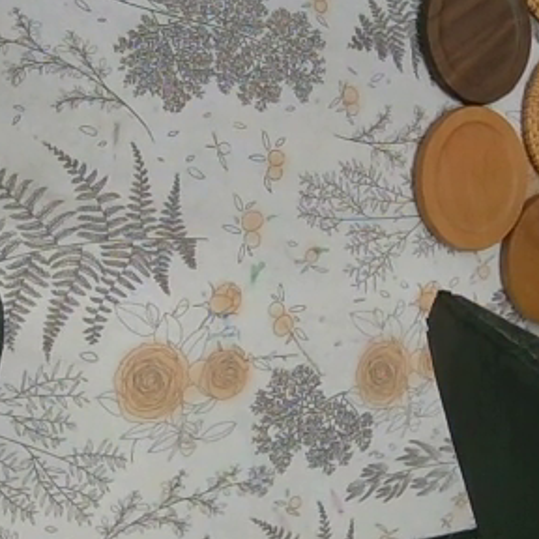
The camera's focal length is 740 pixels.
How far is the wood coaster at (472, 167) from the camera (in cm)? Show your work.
Real size ≈ 8.8 cm
Edges: (470, 107), (470, 249)
Size in the image = 249 - 107 = 142 px
Depth = focal length * real size / size in the image = 740 * 8.8 / 142 = 45.9 cm
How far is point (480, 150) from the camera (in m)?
0.458
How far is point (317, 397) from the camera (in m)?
0.416
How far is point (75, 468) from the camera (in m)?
0.355
